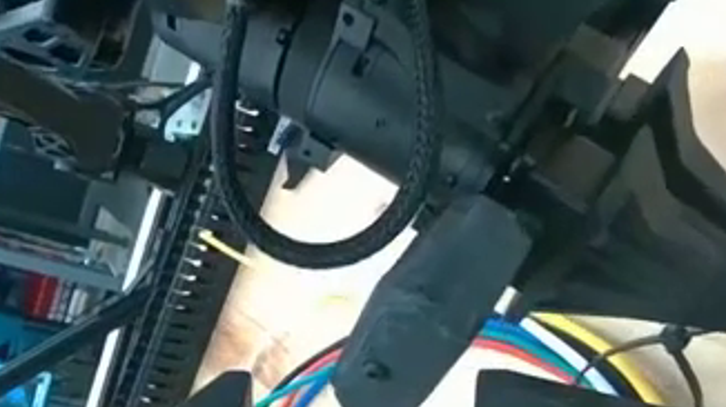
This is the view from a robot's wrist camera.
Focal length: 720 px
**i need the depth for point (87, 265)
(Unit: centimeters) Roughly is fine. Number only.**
276

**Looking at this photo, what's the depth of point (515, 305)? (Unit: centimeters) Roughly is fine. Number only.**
22

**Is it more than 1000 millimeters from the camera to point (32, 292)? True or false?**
True

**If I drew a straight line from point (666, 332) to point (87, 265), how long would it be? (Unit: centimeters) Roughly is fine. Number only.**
278

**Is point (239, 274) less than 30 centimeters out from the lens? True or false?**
False

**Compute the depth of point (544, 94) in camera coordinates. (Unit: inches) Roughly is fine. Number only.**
7

